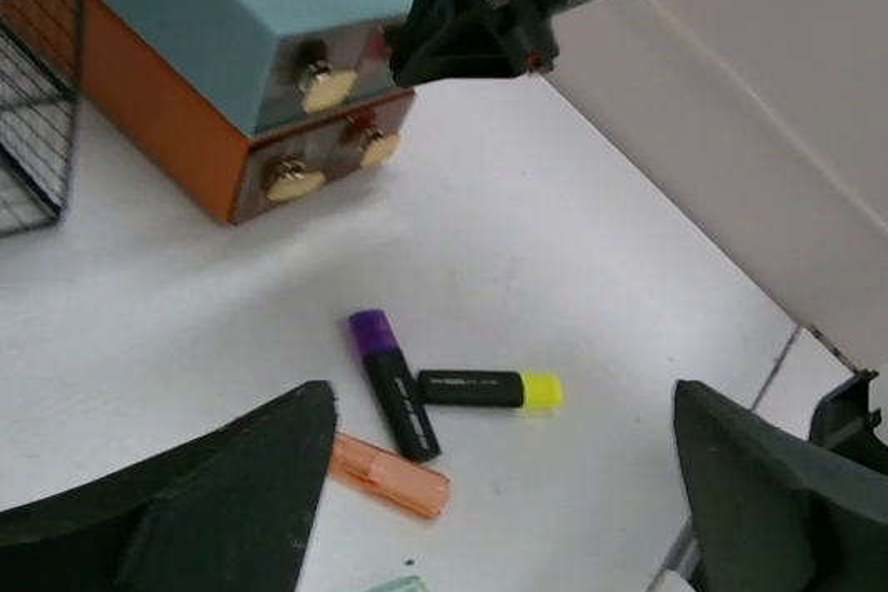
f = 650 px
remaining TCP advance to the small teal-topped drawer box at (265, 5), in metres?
0.256 metres
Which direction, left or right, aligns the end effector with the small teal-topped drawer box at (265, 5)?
Left
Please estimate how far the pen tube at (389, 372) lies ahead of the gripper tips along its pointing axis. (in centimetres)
15.0 centimetres
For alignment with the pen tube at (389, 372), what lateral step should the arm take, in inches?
3.1 inches left
